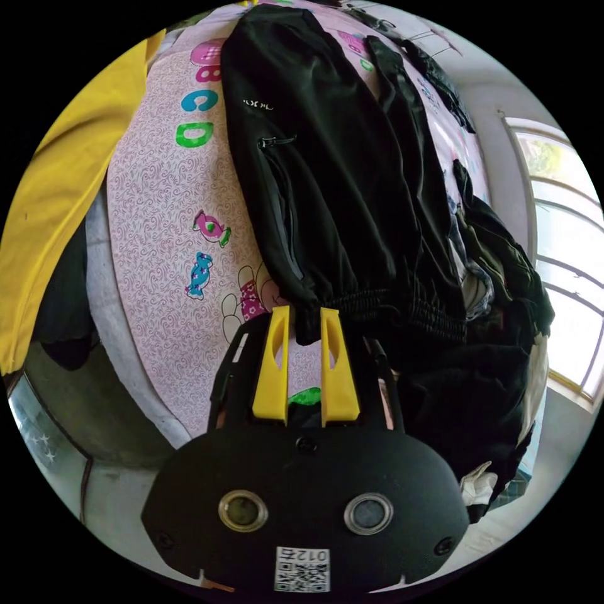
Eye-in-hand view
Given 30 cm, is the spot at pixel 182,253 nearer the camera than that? Yes.
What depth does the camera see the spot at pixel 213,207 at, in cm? It's 13.9 cm away.
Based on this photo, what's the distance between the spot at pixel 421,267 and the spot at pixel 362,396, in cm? I get 28.3 cm.
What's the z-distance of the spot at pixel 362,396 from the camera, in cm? The depth is 6.4 cm.
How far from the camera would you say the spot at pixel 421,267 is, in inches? Somewhere near 10.2 in.
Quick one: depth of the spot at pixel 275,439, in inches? It's 1.8 in away.
